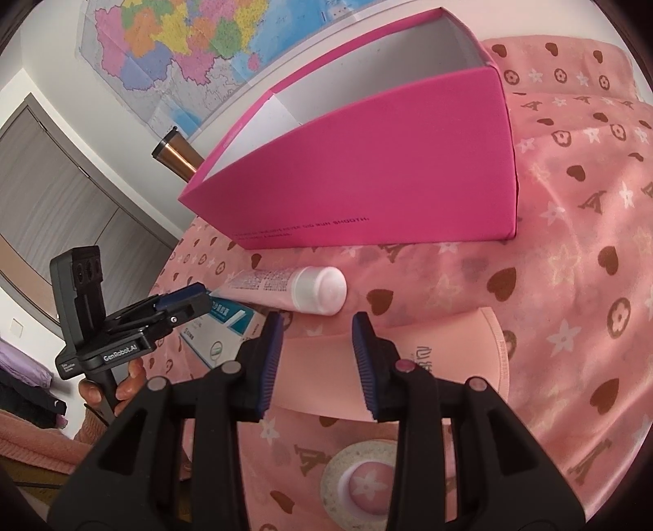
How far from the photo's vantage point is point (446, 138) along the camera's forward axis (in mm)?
86

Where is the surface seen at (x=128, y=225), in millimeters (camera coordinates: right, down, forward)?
(-1094, -177, 1153)

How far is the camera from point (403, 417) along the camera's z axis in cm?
6.1

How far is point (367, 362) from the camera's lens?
8.3 cm

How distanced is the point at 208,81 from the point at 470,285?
0.565 metres

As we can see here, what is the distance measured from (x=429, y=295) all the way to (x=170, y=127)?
0.769 m

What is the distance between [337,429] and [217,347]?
0.416 ft

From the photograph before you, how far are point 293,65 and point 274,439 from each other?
475mm

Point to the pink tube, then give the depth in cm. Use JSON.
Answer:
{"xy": [456, 347], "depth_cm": 9.8}

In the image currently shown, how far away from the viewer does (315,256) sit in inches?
8.62

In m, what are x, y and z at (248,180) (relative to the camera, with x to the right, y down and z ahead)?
(-0.048, -0.053, 0.166)

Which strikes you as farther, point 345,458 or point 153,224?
point 153,224

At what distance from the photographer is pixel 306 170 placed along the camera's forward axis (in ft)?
0.452

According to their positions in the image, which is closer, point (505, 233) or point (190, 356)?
point (505, 233)

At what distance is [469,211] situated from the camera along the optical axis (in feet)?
0.385

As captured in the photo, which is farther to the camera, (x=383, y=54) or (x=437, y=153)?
(x=383, y=54)

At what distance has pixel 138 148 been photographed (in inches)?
29.24

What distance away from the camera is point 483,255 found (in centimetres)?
12.6
